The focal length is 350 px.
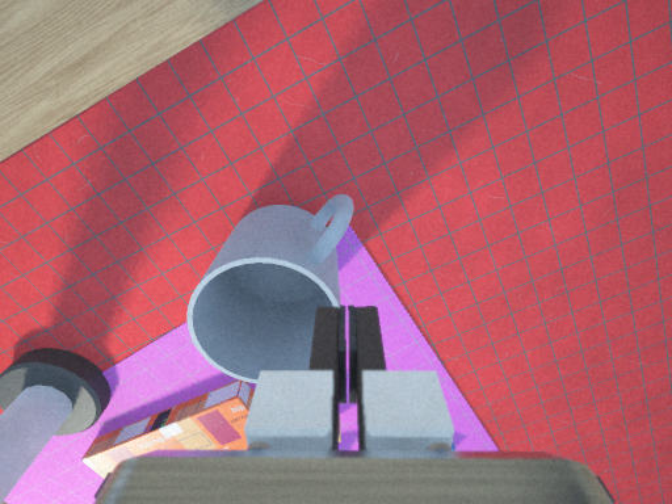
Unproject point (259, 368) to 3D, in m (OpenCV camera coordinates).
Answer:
(-0.050, 0.075, 0.230)

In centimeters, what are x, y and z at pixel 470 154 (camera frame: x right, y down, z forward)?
(9.9, -7.2, 26.0)

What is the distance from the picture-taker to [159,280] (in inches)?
11.64

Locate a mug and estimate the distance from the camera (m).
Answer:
(269, 297), 0.299 m

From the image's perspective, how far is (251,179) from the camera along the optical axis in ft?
0.862

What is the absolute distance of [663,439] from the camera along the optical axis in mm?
399

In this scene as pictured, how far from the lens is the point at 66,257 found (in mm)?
285

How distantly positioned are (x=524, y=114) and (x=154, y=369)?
0.376 metres

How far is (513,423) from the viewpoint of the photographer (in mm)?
381

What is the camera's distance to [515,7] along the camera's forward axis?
22.3cm

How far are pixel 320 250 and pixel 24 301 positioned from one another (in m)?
0.279

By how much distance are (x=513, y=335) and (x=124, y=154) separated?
35.8cm

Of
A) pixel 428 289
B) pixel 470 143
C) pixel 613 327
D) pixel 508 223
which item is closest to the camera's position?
pixel 470 143

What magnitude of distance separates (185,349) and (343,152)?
0.226 meters

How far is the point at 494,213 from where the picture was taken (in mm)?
280

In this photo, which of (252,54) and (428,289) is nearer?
(252,54)

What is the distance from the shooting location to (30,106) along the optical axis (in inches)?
32.10

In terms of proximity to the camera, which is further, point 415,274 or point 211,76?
point 415,274
